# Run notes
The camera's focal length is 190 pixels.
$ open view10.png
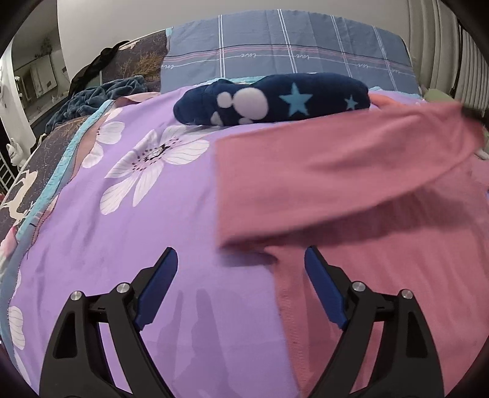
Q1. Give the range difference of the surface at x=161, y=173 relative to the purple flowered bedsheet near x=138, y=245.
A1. 72mm

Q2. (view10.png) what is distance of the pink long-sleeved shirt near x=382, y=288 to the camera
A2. 100mm

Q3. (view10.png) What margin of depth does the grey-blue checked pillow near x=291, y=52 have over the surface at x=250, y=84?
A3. 358mm

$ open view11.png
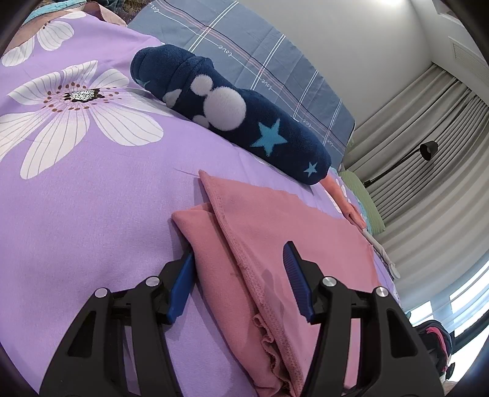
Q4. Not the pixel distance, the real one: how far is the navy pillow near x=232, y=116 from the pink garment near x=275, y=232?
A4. 168mm

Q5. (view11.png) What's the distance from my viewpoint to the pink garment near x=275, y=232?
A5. 171mm

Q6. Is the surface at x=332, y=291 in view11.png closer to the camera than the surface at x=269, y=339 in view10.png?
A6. yes

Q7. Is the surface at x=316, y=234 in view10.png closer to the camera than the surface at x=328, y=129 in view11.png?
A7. yes

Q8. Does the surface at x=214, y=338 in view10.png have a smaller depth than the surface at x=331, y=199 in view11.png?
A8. yes

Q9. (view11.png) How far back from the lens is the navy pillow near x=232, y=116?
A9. 244mm

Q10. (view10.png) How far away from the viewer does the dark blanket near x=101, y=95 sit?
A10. 598mm

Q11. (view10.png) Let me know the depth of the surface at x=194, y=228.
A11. 167mm

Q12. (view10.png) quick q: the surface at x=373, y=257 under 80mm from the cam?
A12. no

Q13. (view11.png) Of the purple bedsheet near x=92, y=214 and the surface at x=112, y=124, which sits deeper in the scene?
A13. the surface at x=112, y=124

